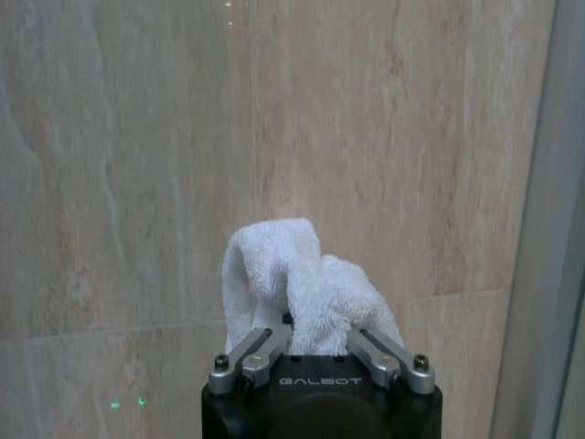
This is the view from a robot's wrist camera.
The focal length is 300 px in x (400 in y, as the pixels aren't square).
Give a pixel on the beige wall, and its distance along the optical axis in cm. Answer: (136, 165), 22.4 centimeters
